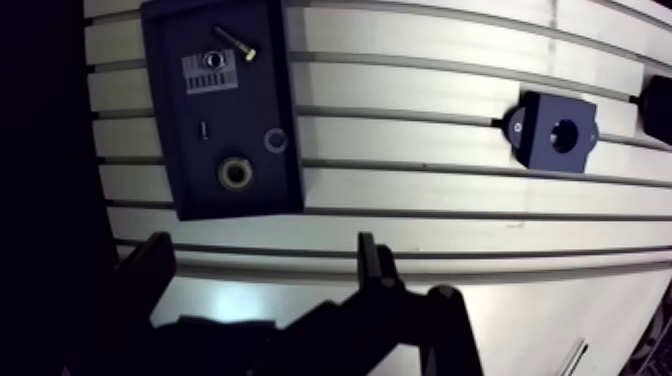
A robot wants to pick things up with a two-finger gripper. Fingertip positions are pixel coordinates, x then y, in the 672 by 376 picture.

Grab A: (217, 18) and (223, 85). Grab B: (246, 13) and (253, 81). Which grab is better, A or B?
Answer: B

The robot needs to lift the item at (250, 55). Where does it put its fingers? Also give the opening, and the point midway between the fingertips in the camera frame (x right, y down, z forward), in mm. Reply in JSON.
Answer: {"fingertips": [[239, 67], [241, 24]], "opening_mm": 38, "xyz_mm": [-79, -132, 307]}

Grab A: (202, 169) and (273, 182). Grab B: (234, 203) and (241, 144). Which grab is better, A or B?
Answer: A

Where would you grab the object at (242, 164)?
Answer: [[211, 170], [265, 172]]

